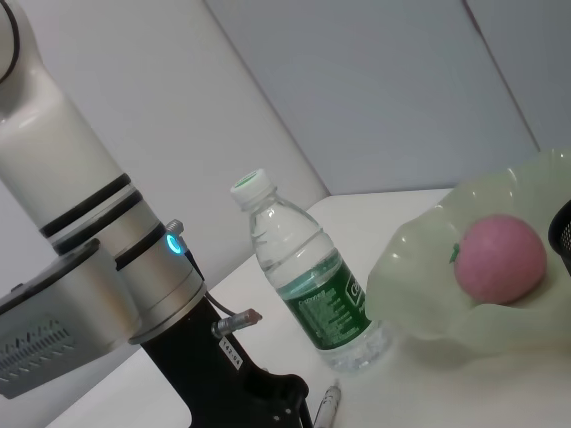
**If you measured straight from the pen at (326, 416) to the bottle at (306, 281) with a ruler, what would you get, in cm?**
About 10.0 centimetres.

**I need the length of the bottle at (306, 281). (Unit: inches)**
That's around 7.1 inches.

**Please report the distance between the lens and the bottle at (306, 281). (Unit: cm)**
Roughly 46.6 centimetres from the viewpoint.

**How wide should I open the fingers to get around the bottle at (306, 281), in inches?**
I'd say 2.3 inches.

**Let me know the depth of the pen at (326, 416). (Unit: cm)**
44.6 centimetres from the camera.

